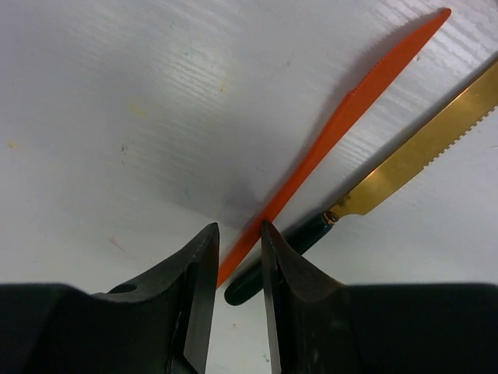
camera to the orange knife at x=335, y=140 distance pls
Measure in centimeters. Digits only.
12.7
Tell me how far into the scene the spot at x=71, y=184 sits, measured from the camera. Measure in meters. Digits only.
0.159
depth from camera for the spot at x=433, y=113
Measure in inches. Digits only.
4.6
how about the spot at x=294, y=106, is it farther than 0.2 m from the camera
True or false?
False
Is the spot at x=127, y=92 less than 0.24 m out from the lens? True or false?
True
